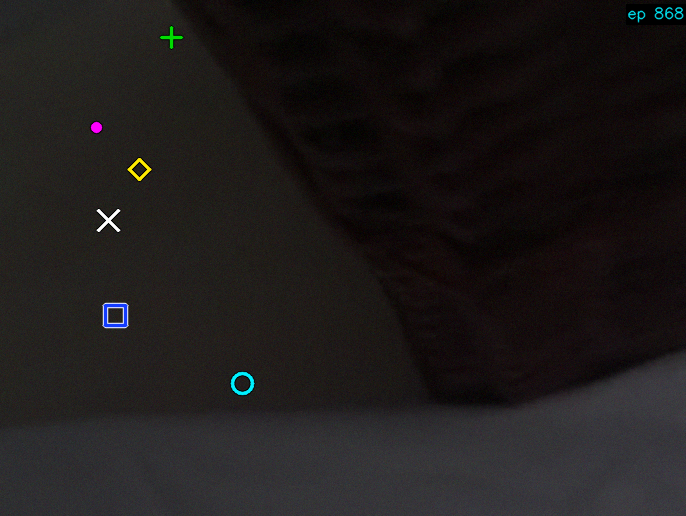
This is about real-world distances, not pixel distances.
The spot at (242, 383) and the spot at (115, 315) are 2.1 inches apart.
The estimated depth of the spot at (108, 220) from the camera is 17.8 inches.
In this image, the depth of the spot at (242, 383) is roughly 16.5 inches.
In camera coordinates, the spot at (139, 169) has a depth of 18.1 inches.
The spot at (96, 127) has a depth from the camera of 18.5 inches.
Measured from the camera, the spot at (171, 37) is 18.8 inches away.
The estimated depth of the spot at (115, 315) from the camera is 17.2 inches.
